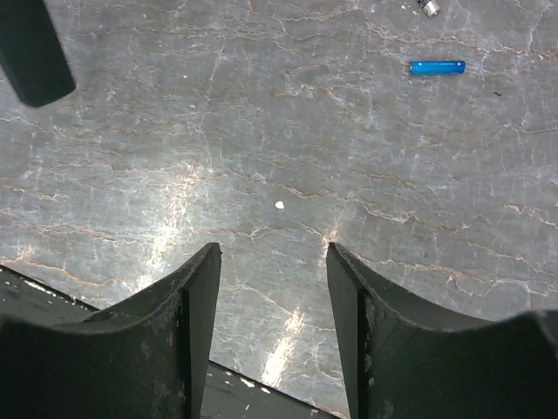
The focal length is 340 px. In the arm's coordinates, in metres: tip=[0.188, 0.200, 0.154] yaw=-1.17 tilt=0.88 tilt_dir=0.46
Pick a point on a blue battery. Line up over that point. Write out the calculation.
Blue battery: pixel (419, 67)
Where the gripper would land: (284, 230)
Offset right in the picture ≈ 0.111 m
Offset up in the picture ≈ 0.131 m
Picture right, in the arm's axes = (cos(yaw), sin(yaw)) = (cos(-1.17), sin(-1.17)) = (0.390, -0.921)
Picture up, in the arm's axes = (-sin(yaw), cos(yaw)) = (0.921, 0.390)
Move = offset right × picture right + offset up × picture up = 0.111 × (0.390, -0.921) + 0.131 × (0.921, 0.390) = (0.164, -0.051) m
Target = tip + move = (0.188, 0.200) + (0.164, -0.051) = (0.352, 0.149) m
Distance to move = √(0.164² + (-0.051)²) = 0.172 m
Already lined up (within 0.02 m)? 0.172 ≥ 0.02, so no
